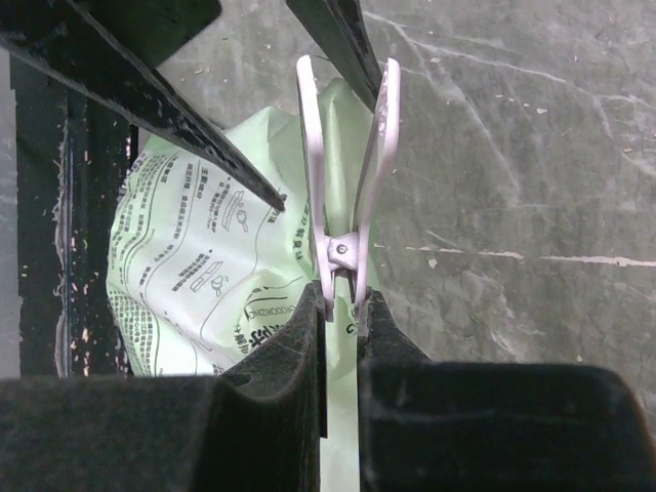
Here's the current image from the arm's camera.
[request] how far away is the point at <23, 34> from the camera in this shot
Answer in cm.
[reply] 11.4
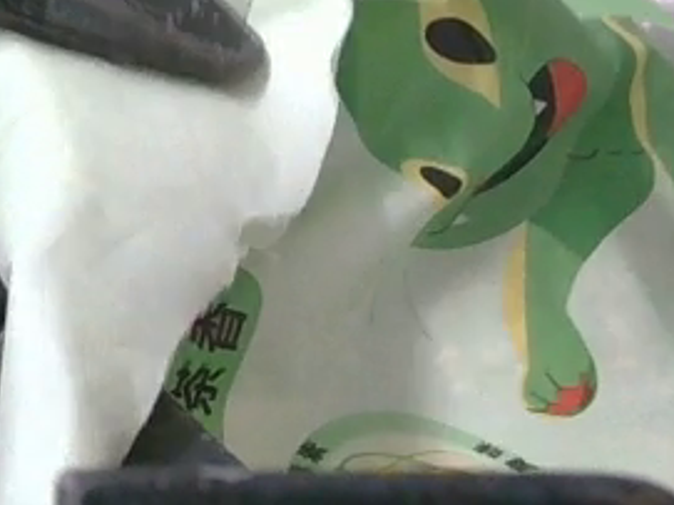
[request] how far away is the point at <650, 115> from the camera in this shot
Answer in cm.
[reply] 20.6
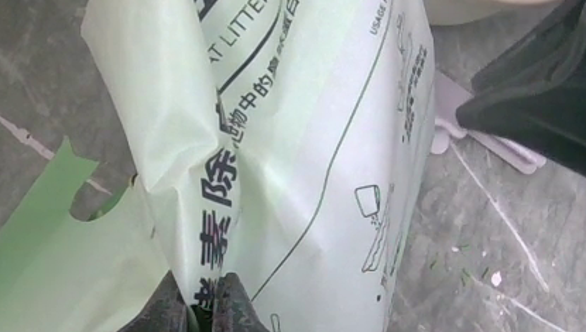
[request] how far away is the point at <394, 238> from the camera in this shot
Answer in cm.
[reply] 18.4
